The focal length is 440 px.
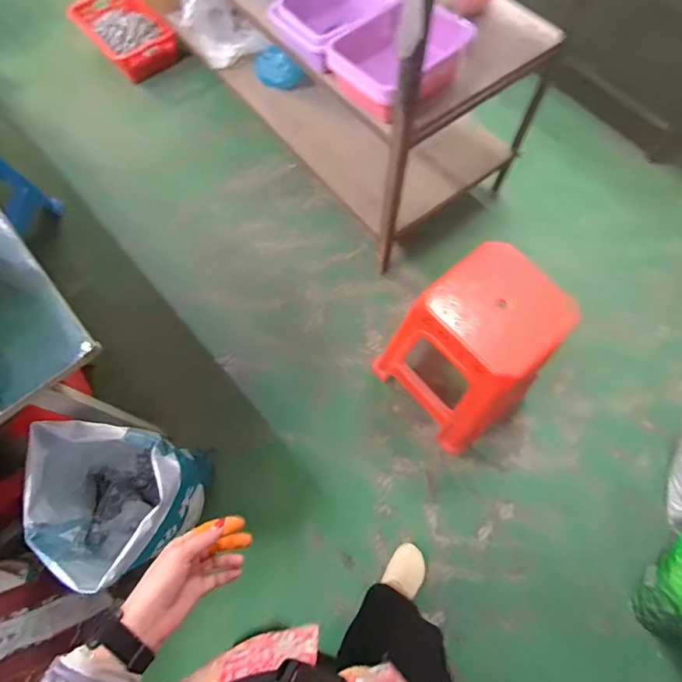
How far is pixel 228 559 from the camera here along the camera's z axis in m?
0.517

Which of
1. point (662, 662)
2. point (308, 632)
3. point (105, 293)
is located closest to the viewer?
point (308, 632)

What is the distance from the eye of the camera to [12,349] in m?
0.707

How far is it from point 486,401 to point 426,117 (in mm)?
710

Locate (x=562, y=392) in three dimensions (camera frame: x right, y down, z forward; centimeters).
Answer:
(71.5, 16.7, 141.4)

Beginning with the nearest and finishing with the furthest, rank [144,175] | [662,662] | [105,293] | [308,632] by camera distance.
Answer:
[308,632]
[662,662]
[105,293]
[144,175]

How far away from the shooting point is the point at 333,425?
5.014ft

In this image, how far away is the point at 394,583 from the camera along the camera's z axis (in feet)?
3.815

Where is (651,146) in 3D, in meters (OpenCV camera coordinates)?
(1.322, -0.828, 1.868)

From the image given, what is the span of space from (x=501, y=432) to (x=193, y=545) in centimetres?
117.9

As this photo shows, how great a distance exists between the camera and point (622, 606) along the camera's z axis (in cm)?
120.0

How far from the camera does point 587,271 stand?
158.9cm

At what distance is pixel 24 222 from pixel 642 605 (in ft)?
7.330

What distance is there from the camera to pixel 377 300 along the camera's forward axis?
60.42 inches

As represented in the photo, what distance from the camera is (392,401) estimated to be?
1.395 m

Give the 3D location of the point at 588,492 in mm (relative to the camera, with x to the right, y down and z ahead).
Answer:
(748, 458, 1326)

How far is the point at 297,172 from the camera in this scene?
1718mm

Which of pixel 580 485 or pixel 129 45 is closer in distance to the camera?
pixel 580 485

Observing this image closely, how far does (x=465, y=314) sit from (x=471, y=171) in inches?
30.76

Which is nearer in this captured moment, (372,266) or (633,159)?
(372,266)

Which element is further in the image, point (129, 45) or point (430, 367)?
point (129, 45)

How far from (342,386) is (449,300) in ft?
2.026

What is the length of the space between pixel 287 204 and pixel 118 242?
2.117 ft
